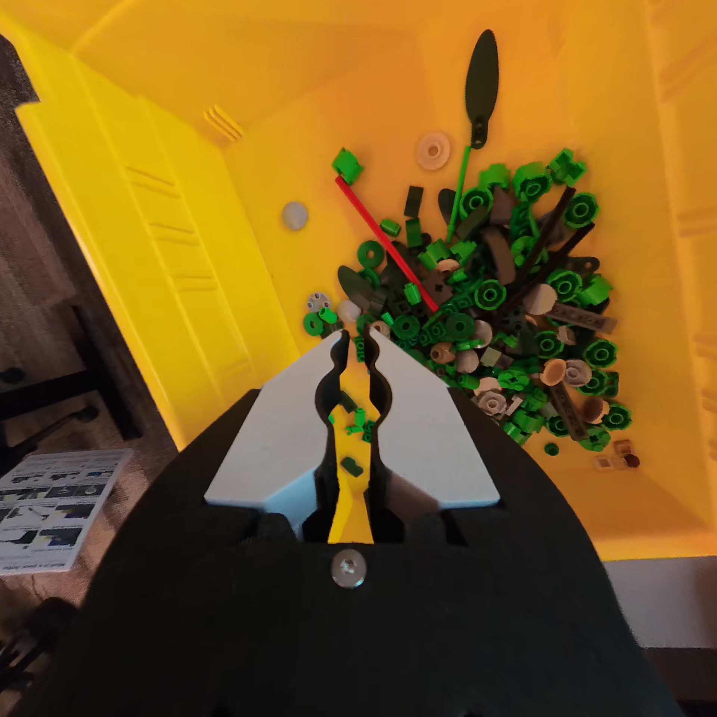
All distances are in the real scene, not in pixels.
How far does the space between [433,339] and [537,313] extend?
5.4 cm

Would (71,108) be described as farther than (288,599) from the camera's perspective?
Yes

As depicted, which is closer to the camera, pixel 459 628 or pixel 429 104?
pixel 459 628

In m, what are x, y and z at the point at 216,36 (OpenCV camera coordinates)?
(-0.060, -0.136, 0.127)

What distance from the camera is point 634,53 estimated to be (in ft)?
0.353

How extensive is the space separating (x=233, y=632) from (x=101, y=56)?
0.644 feet

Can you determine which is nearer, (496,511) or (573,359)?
(496,511)

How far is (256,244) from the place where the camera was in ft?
0.643

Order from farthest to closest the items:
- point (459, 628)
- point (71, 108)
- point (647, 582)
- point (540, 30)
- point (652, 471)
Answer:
point (647, 582) → point (652, 471) → point (540, 30) → point (71, 108) → point (459, 628)

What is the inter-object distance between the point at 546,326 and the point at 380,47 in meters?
0.172

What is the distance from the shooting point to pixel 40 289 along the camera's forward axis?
1.170m

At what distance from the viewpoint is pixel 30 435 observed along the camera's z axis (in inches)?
53.52

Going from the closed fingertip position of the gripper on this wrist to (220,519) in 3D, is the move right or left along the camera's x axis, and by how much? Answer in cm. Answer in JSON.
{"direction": "left", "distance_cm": 2.7}

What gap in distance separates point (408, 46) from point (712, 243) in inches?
6.33

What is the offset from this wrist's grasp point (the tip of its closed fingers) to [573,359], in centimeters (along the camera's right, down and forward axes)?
(11.8, 1.5, 1.1)

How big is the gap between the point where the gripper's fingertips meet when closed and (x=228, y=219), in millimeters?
105

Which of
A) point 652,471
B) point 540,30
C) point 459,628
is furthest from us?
point 652,471

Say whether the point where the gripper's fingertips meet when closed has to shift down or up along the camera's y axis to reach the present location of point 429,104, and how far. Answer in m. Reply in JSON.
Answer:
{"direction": "up", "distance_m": 0.119}

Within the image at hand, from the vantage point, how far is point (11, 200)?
1.092m

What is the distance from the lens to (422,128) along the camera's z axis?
161 mm

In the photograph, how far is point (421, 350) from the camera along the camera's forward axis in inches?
7.25

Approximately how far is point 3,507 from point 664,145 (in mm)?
1318

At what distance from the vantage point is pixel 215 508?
63mm

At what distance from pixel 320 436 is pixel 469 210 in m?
0.144

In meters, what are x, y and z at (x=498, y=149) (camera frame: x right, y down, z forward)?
(0.073, -0.108, 0.156)

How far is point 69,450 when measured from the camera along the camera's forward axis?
135.3 cm

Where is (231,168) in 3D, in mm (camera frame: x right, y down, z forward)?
(-79, -118, 188)
